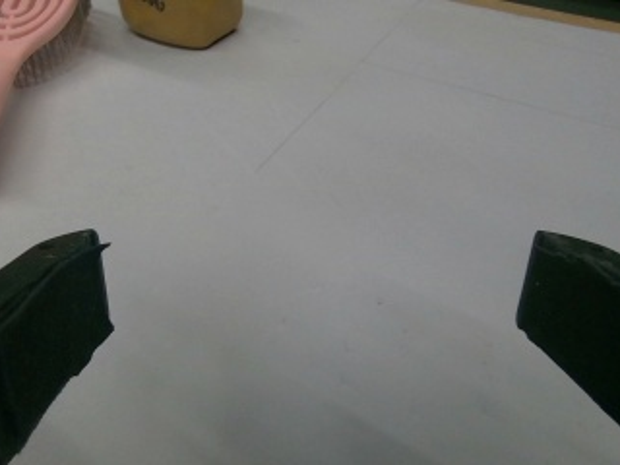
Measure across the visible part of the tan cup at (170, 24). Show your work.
True size ~ 7.4 cm
Edges: (128, 24), (237, 24)
Apparent size = 237 - 128 = 109 px
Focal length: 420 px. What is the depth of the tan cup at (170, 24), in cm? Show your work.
Distance = focal length * true size / apparent size = 420 * 7.4 / 109 = 28.5 cm
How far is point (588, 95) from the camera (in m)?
0.251
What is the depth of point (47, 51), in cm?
24.5
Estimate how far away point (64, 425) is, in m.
0.119
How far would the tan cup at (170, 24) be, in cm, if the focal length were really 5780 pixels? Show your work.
Distance = focal length * true size / apparent size = 5780 * 7.4 / 109 = 392.4 cm
